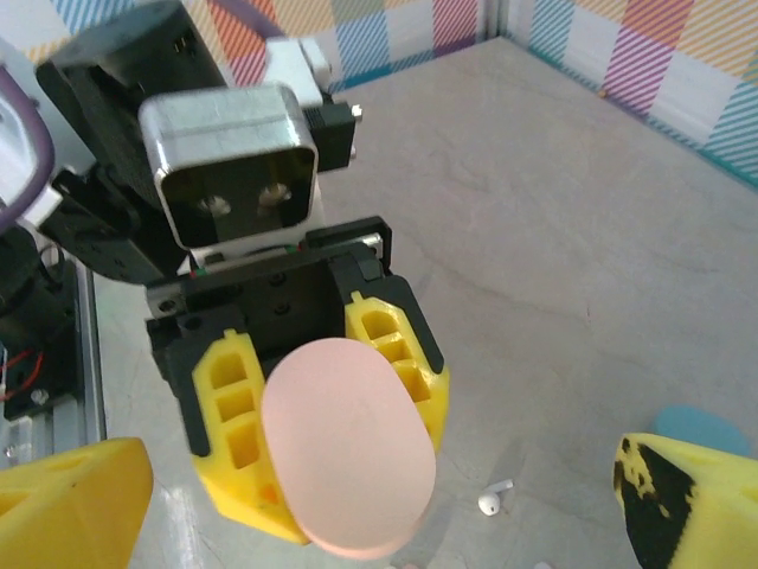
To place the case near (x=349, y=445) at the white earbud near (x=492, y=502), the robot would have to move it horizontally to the right in the image.
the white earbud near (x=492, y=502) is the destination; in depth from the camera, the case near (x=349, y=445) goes farther
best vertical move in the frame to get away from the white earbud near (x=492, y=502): up
